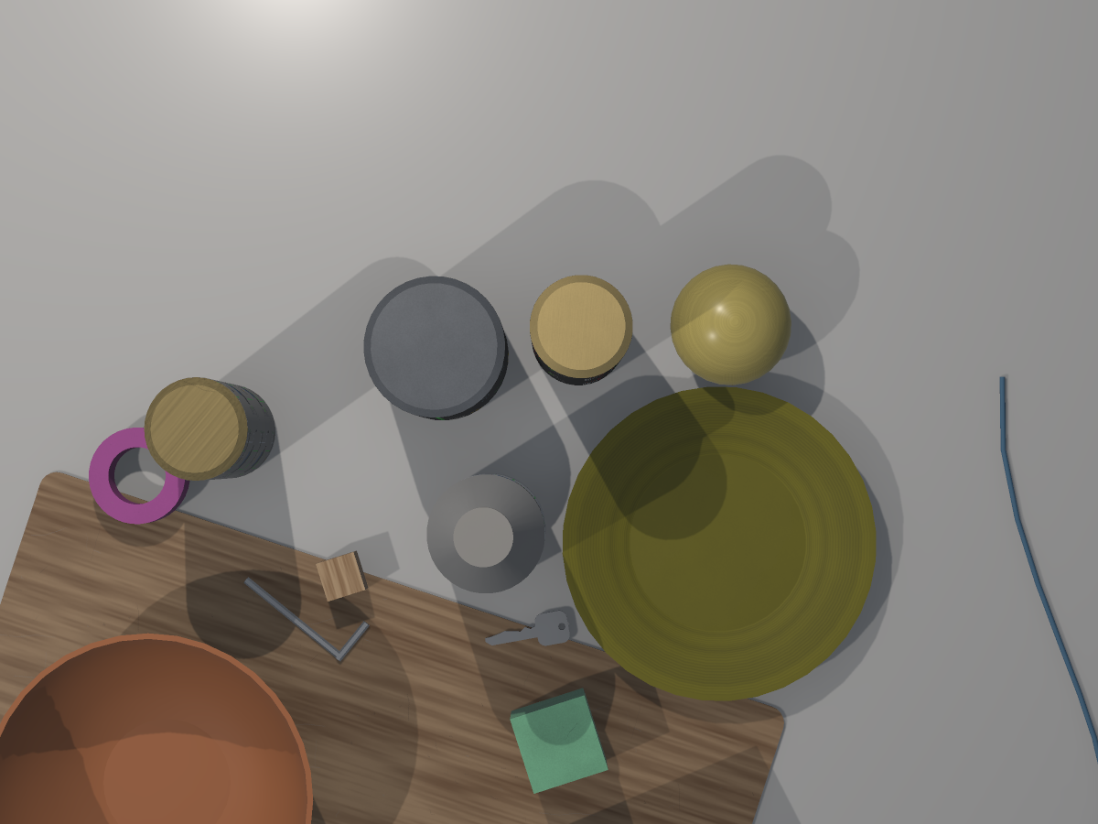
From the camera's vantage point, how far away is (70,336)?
136.9 centimetres

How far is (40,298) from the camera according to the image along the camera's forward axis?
136.9cm

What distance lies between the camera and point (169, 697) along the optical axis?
135.5cm

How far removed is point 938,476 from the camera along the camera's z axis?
1367mm

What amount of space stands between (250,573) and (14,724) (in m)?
0.15

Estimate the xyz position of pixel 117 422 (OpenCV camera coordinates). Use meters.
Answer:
(-0.244, 0.006, 1.368)

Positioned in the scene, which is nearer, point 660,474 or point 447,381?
point 447,381

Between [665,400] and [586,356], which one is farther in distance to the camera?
[665,400]

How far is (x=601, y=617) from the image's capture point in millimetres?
1349

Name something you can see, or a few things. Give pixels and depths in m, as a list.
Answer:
- can (209, 429): 1.234 m
- key (541, 631): 1.360 m

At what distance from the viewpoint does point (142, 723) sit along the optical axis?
1358mm

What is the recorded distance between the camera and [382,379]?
125.8cm

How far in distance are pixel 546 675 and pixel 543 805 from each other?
73mm

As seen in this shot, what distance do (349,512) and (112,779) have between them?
200 mm

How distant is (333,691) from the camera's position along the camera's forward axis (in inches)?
53.65

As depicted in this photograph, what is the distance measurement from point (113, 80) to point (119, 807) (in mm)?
410

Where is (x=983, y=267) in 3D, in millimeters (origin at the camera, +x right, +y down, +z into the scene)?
(246, -82, 1369)
